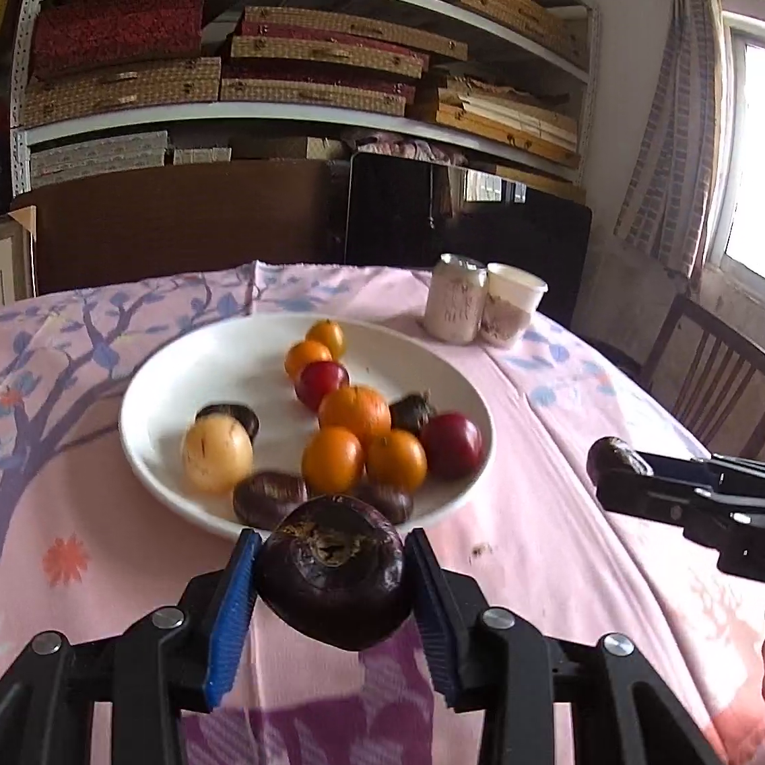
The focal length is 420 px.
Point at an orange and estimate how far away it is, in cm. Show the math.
Location: (330, 464)
Edge pixels: (301, 460), (363, 460)
Span in pixels = 363 - 301 = 62 px
Actual span ~ 3.5 cm
Depth = focal length * actual span / span in pixels = 420 * 3.5 / 62 = 23.7 cm
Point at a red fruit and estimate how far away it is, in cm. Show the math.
Location: (323, 376)
Edge pixels: (299, 399), (339, 364)
Span in pixels = sqrt((339 - 299)**2 + (399 - 364)**2) = 53 px
Actual span ~ 3.9 cm
Depth = focal length * actual span / span in pixels = 420 * 3.9 / 53 = 30.9 cm
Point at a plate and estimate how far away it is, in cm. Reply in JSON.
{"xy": [229, 361], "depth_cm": 34.0}
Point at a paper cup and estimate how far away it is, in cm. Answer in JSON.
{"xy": [514, 291], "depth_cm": 40.3}
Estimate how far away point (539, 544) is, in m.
0.239
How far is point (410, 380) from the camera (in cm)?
35.0
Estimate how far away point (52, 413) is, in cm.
28.4
